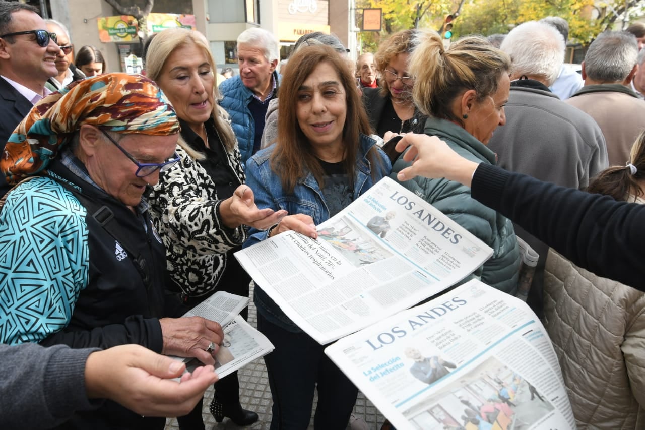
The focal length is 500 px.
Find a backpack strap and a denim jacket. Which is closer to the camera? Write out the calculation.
Backpack strap: pixel (110, 229), depth ≈ 93.1 cm
Denim jacket: pixel (299, 204), depth ≈ 127.1 cm
Depths: 93.1 < 127.1
Closer to the camera: backpack strap
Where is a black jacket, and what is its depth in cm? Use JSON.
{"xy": [118, 298], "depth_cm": 93.3}
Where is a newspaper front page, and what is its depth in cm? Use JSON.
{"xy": [364, 262], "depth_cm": 106.2}
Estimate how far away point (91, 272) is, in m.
0.88
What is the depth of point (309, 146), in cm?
139.1
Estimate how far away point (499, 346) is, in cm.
87.4
